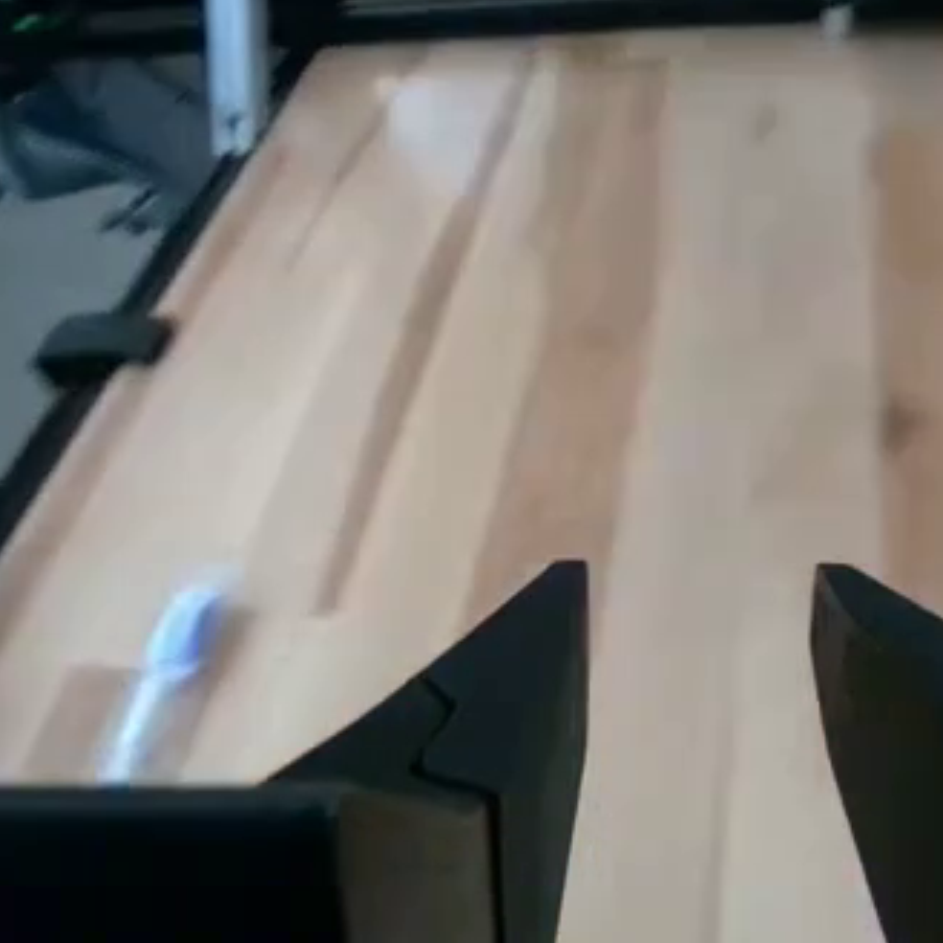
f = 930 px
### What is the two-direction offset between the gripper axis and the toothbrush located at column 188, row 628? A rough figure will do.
Move 15 centimetres left and 11 centimetres down.

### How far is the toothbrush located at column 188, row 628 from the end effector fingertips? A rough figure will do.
Around 24 centimetres to the toothbrush located at column 188, row 628.

